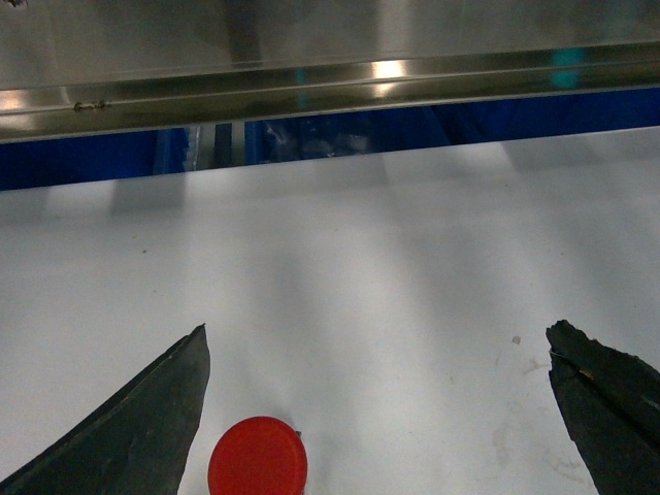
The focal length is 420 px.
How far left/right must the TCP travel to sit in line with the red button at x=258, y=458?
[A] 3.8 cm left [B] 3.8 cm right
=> A
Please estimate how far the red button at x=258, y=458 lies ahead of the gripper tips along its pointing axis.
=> 1.9 cm
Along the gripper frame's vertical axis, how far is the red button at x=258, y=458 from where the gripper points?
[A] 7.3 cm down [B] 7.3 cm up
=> A
